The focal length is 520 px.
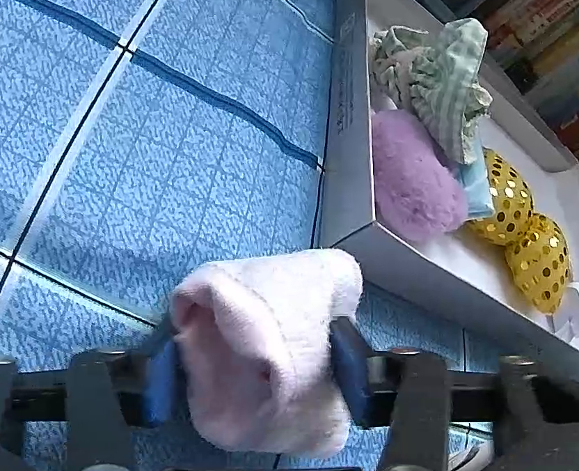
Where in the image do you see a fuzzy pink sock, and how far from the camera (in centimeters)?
[264, 348], 12.9 centimeters

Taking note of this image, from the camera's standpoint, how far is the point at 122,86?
19.8 centimetres

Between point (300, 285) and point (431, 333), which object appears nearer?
point (300, 285)

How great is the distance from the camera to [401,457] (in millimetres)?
68

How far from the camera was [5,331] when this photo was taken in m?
0.14

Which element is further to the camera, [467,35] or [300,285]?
[467,35]

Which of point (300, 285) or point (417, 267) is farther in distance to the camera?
point (417, 267)

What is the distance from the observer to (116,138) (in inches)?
7.36

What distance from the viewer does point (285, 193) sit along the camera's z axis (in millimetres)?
230

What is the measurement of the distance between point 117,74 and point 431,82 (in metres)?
0.16

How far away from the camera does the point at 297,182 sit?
0.24m

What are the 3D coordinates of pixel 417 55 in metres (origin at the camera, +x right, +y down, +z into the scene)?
(0.075, -0.103, 0.282)

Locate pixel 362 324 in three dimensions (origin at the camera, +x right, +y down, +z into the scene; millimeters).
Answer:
(33, 40, 229)

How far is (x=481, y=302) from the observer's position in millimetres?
249

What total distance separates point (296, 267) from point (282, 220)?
73 millimetres

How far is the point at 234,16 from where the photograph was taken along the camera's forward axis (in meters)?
0.26

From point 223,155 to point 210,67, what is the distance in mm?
50

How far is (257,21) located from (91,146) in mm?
137
